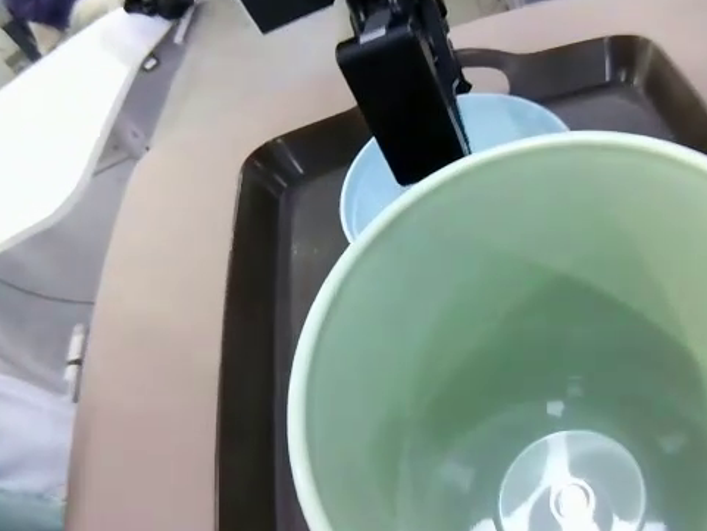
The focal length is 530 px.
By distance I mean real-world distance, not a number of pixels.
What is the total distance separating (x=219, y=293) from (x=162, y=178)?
14.4 cm

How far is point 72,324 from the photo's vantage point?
5.814 feet

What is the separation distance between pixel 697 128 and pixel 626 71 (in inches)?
2.72

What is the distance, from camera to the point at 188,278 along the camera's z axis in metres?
0.332

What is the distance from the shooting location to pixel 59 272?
6.366ft

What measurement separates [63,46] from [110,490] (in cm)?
98.4

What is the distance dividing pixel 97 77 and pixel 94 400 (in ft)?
1.976

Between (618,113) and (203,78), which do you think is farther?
(203,78)

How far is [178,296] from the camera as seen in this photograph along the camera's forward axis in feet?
1.072

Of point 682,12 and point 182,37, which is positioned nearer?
point 682,12

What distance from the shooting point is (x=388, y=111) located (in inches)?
6.67

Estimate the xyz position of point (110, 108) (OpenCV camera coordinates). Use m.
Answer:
(-0.320, -0.204, 0.629)

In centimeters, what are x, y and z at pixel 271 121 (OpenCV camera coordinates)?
(-6.4, -11.1, 39.8)

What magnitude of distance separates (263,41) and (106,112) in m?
2.148

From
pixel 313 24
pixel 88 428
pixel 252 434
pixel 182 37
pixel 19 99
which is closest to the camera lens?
pixel 252 434

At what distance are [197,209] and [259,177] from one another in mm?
56

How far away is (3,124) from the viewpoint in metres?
0.814

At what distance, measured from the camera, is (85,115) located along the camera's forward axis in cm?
65.0

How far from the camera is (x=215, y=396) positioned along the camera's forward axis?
0.276m

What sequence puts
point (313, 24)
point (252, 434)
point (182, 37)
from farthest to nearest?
point (182, 37) > point (313, 24) > point (252, 434)

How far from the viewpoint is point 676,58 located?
301mm

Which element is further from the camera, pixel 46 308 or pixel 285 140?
pixel 46 308

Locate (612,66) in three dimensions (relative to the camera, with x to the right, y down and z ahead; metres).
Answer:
(0.165, -0.128, 0.297)
